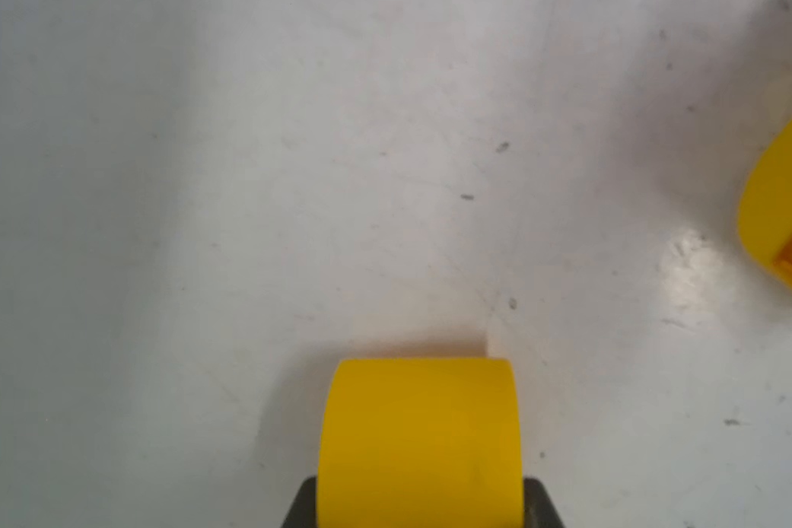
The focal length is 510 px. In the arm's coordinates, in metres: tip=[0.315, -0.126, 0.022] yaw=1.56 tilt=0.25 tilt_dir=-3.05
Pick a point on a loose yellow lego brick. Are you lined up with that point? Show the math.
Loose yellow lego brick: at (421, 441)
Going straight down, the gripper lands at: (429, 504)
Error right in the image ≈ 0.000 m
Error up in the image ≈ 0.024 m
Image right, in the arm's axes = (cos(yaw), sin(yaw)) = (cos(1.56), sin(1.56)) = (0.011, 1.000)
Image up, in the arm's axes = (-sin(yaw), cos(yaw)) = (-1.000, 0.011)
Move = error right × image right + error up × image up = 0.000 × (0.011, 1.000) + 0.024 × (-1.000, 0.011) = (-0.024, 0.000) m
Target = tip + move = (0.315, -0.126) + (-0.024, 0.000) = (0.291, -0.126) m
Distance to move = √((-0.024)² + 0.000²) = 0.024 m
Lined up (within 0.02 m)? 0.024 ≥ 0.02, so no
